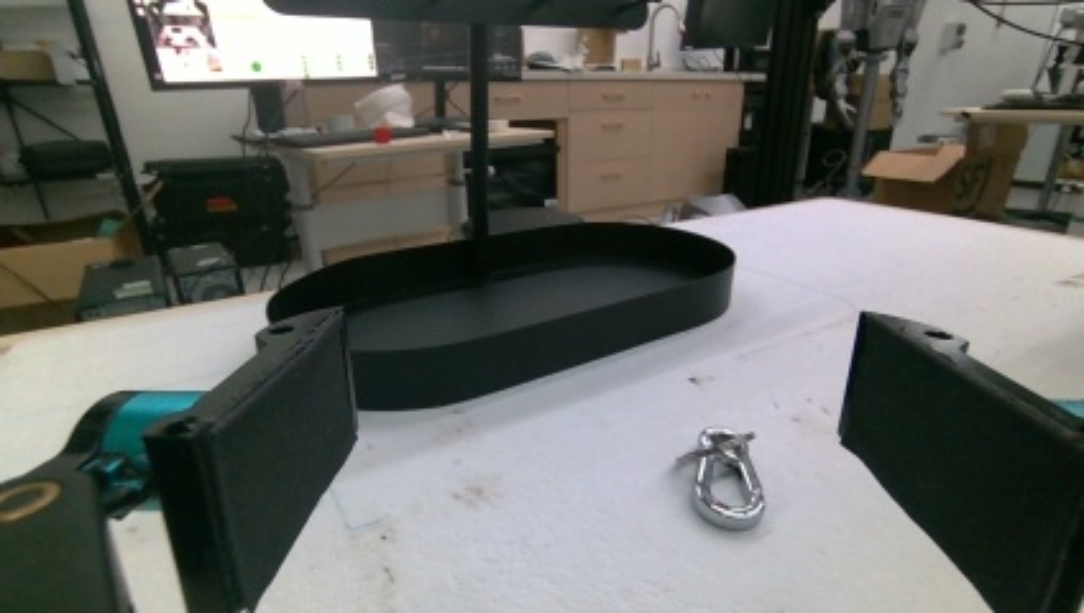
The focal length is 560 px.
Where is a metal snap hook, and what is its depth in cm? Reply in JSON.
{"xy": [719, 453], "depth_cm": 20.6}
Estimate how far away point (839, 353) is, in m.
0.30
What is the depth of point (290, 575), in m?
0.16
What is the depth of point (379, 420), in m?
0.24
